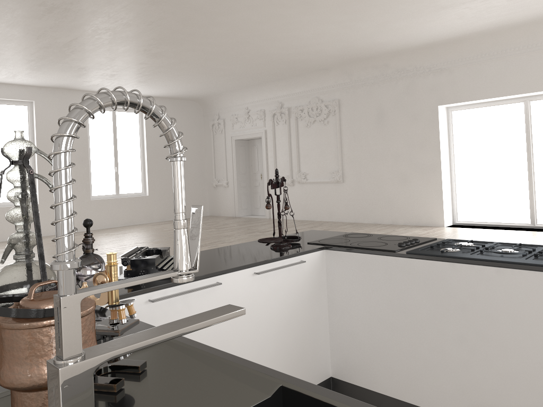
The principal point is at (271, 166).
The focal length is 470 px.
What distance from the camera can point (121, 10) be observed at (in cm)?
684

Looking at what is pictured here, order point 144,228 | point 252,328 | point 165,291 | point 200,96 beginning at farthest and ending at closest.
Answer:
1. point 200,96
2. point 144,228
3. point 252,328
4. point 165,291

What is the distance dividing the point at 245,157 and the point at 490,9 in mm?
8877

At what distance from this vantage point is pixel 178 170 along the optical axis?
0.63 meters

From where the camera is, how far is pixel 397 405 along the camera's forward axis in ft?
8.26

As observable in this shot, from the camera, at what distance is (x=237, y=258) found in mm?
2569

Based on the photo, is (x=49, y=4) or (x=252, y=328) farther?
(x=49, y=4)

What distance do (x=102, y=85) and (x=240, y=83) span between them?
11.8ft

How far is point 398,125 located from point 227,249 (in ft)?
28.0

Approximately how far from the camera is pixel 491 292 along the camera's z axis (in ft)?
7.07

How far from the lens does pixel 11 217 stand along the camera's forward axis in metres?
1.60

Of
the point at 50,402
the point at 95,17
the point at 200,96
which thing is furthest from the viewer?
the point at 200,96

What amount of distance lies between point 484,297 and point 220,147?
13.3 meters

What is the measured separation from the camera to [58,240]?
52 cm

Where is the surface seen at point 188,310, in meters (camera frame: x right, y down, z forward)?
(-0.37, 0.65, 2.11)

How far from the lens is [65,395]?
0.50 m

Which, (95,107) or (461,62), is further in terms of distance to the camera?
(461,62)

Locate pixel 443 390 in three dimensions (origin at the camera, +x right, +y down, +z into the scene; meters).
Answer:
(0.85, 1.12, 2.33)

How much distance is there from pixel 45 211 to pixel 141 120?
384cm

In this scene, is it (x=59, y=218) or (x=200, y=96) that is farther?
(x=200, y=96)

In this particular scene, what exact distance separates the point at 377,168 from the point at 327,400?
1046cm

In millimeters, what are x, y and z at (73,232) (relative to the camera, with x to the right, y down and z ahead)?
(-221, 75, 523)

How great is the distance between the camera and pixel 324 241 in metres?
2.98
